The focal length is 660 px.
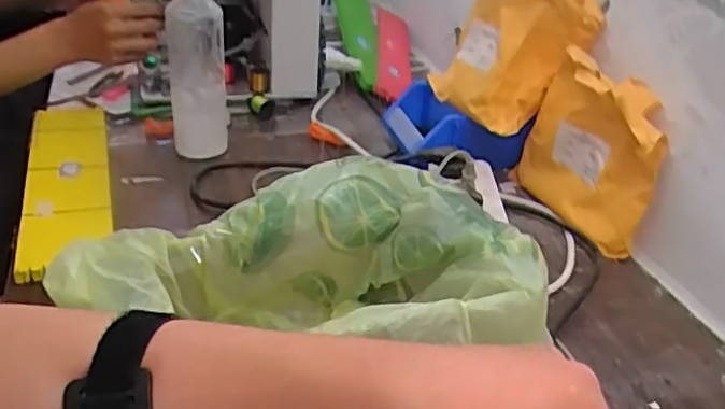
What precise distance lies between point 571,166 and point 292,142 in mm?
417

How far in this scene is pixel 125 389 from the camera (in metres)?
0.28

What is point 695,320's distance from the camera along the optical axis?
24.43 inches

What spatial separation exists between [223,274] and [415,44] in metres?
0.98

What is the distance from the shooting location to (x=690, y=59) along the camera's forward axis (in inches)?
24.45

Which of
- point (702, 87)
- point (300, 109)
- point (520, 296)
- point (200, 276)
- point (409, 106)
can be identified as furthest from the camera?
point (300, 109)

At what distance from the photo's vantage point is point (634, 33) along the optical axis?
0.70 m

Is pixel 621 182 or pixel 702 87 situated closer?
pixel 702 87

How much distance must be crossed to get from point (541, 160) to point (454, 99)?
15.8 centimetres

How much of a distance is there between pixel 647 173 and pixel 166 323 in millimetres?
499

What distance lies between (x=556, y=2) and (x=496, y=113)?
0.15 metres

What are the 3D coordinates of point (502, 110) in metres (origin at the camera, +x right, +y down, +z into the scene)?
(0.167, -0.112, 0.785)

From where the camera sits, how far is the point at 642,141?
2.024ft

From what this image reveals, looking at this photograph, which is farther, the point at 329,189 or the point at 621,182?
the point at 621,182

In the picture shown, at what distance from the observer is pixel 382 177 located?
562 millimetres

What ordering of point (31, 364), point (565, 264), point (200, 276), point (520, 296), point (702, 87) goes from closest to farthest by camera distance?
point (31, 364)
point (520, 296)
point (200, 276)
point (702, 87)
point (565, 264)

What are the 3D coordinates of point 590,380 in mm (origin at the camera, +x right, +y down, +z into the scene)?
(101, 78, 291)

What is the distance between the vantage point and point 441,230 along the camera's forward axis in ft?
1.61

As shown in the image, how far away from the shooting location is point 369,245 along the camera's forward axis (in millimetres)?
524

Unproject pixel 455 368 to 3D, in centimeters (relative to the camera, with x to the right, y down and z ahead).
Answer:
(4.0, 7.0, 28.1)

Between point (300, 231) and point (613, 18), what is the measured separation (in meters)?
0.46

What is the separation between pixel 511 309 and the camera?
434 millimetres

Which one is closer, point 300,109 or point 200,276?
point 200,276
